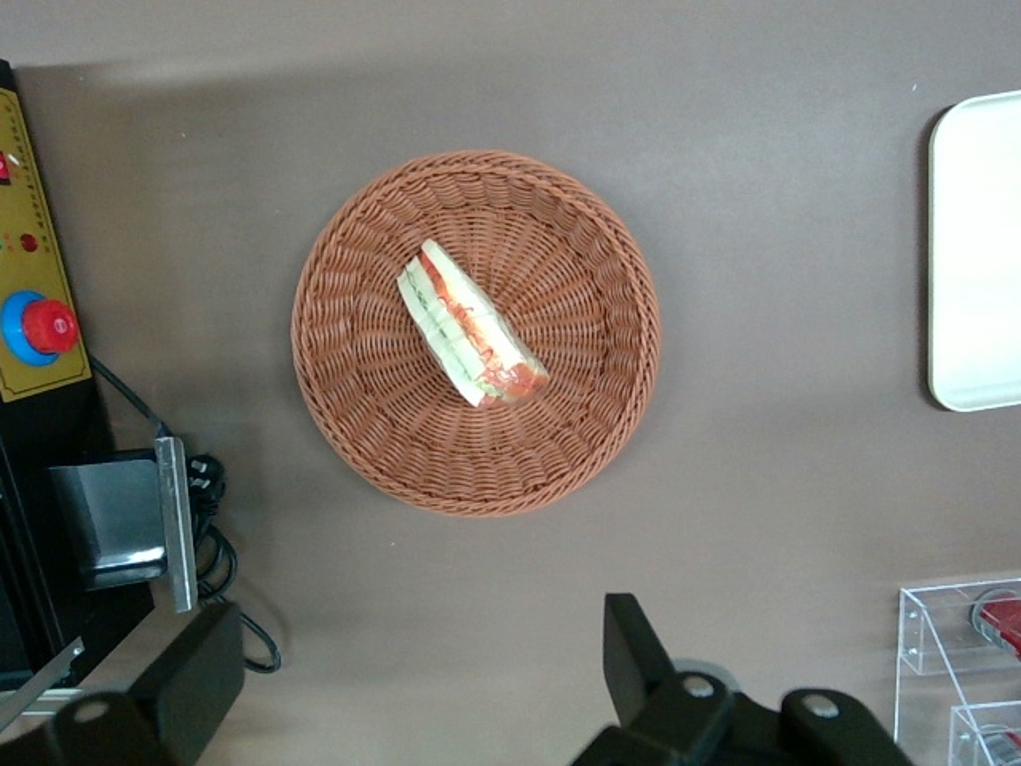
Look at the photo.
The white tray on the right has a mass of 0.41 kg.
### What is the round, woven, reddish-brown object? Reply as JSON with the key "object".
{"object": "wicker basket"}

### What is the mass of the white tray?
0.41 kg

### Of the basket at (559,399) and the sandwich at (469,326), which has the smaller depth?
The sandwich is closer to the camera.

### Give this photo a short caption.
Workspace seen from a robot's gripper

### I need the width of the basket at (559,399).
Probably around 29.2 cm.

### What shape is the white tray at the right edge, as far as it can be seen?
It looks like a rectangle with rounded corners.

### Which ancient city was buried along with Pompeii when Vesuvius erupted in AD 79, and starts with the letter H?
Herculaneum

